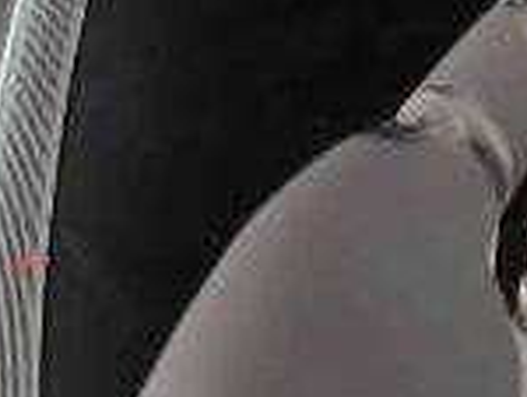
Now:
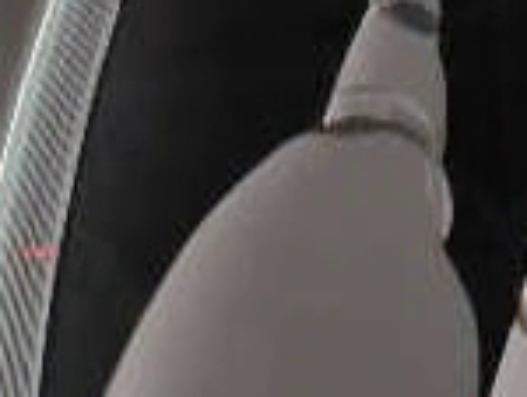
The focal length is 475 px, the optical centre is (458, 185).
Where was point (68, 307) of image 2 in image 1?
[60, 316]
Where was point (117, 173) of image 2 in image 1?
[97, 174]
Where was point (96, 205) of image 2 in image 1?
[79, 209]
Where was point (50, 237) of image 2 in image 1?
[36, 246]
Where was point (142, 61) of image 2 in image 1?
[113, 56]
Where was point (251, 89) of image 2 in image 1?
[223, 69]
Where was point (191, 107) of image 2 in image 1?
[165, 95]
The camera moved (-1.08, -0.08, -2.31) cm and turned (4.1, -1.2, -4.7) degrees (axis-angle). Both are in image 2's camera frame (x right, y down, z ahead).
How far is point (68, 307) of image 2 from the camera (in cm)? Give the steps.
Same point in image 1: (60, 316)
Lens distortion: too large to triangulate
Estimated depth ~ 100.4 cm
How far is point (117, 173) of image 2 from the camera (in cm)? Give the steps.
Same point in image 1: (97, 174)
Lens distortion: too large to triangulate
Estimated depth ~ 104.3 cm
